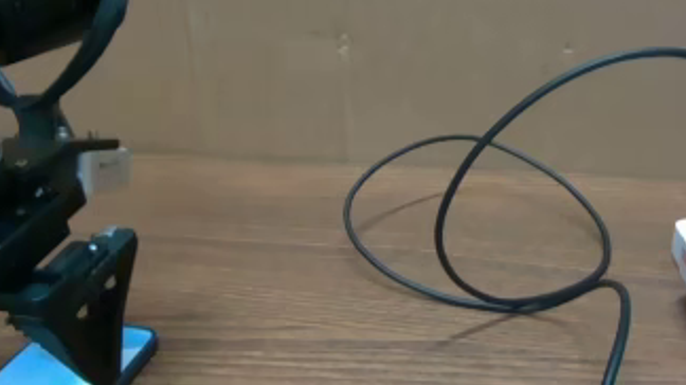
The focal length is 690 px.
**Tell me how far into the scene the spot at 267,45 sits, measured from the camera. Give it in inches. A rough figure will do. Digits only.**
25

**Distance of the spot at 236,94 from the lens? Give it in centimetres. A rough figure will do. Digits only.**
66

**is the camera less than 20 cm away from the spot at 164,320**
no

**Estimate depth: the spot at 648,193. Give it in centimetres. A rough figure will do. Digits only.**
56

